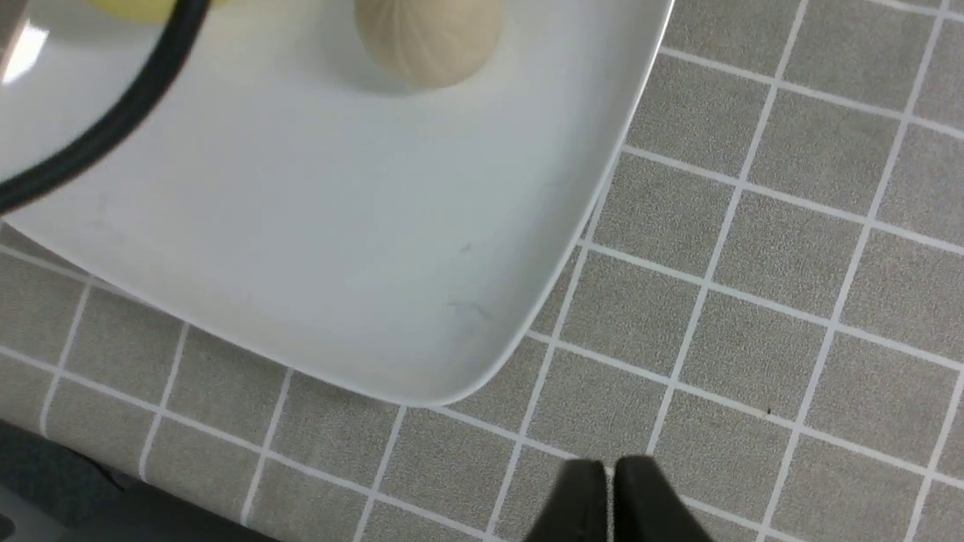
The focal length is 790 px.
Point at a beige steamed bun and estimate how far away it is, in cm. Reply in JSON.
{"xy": [428, 23], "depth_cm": 27.5}
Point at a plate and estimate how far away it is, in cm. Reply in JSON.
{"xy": [345, 245], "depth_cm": 31.7}
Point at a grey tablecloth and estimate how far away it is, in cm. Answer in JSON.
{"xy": [870, 291], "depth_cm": 30.1}
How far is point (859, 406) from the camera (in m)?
0.301
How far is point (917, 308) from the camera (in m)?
0.298
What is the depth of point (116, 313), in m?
0.341
